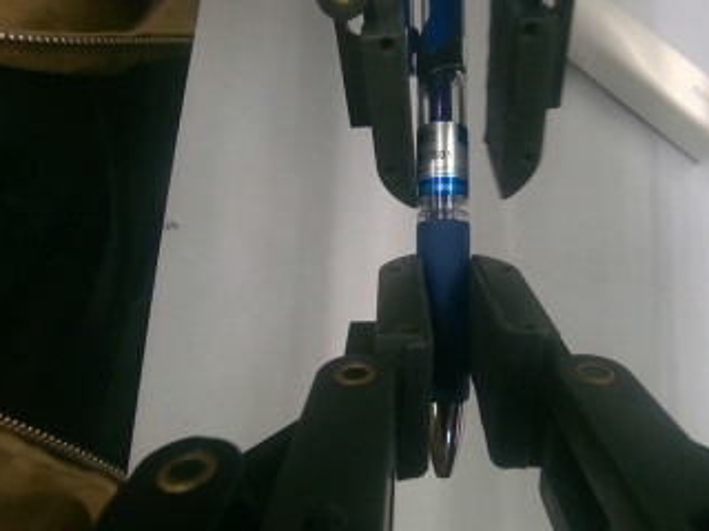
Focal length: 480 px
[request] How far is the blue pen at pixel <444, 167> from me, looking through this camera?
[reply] about 87 mm
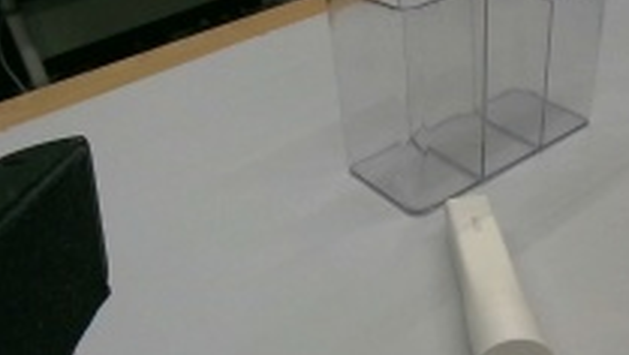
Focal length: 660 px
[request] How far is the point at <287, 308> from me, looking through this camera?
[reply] about 271 mm
